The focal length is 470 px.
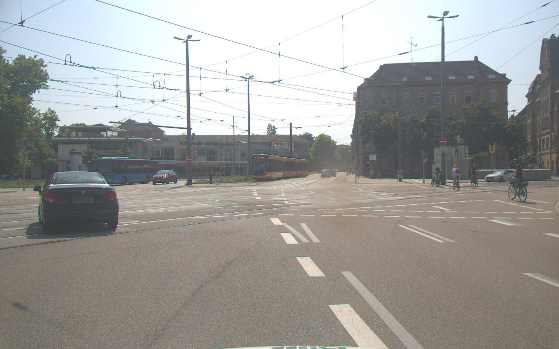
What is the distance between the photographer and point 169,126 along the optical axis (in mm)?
46442

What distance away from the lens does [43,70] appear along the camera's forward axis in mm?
66148

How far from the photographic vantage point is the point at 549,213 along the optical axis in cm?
1660

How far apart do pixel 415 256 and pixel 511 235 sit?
4.29 m

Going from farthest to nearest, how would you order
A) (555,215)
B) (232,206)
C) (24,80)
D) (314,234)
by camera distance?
(24,80) > (232,206) > (555,215) > (314,234)

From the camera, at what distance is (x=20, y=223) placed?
13.1 m

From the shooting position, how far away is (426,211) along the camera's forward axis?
1682 centimetres

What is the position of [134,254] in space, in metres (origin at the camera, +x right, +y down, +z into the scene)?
(-2.68, 1.42, 8.43)

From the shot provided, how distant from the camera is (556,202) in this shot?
2143 centimetres

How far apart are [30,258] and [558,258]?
9.29 m

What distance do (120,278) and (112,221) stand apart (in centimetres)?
453

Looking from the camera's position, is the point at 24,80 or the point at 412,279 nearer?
the point at 412,279

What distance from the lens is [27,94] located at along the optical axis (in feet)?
210

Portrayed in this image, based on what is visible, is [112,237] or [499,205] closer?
[112,237]

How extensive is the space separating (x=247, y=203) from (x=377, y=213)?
6321mm

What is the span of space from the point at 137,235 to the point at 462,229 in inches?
321

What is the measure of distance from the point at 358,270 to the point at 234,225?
5.59 metres

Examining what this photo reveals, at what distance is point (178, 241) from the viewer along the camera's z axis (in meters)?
9.89

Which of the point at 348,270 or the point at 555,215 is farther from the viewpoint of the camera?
the point at 555,215

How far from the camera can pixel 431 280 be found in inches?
267

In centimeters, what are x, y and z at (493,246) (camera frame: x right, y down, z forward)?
(439, 148, 983)

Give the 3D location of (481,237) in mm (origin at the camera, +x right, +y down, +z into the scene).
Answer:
(4618, 1463, 11021)

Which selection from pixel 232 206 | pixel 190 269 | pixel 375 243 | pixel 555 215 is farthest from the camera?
pixel 232 206
